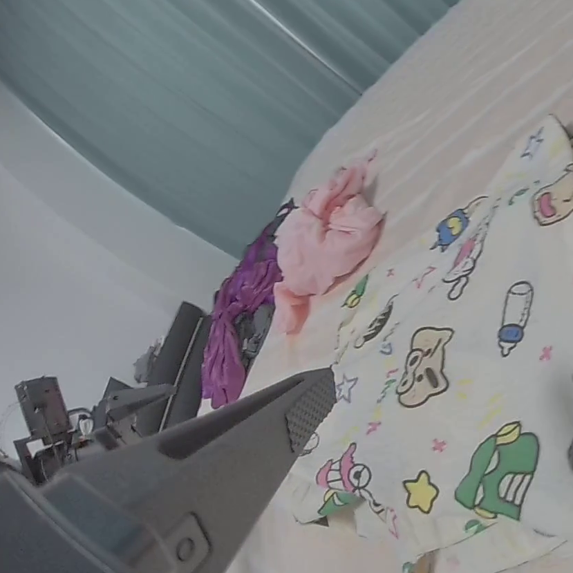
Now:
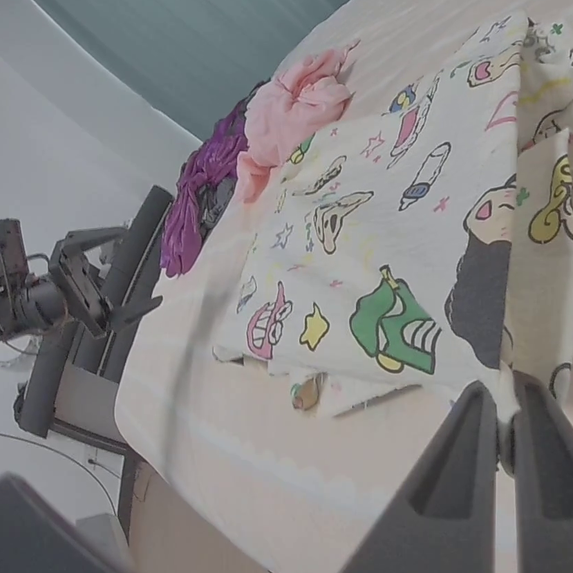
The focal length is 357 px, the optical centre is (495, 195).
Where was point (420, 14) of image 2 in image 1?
[437, 121]
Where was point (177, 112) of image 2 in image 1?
[196, 225]
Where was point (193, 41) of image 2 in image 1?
[205, 159]
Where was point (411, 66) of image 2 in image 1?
[446, 183]
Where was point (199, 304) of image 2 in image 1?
hidden
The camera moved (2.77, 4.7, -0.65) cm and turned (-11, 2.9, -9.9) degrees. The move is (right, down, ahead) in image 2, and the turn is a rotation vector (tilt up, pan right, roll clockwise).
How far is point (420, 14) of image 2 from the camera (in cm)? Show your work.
Match in image 1: (437, 121)
Lens distortion: too large to triangulate
Depth ≈ 48.9 cm
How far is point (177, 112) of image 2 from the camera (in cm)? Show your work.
Match in image 1: (196, 225)
Lens distortion: too large to triangulate
Depth ≈ 184.4 cm
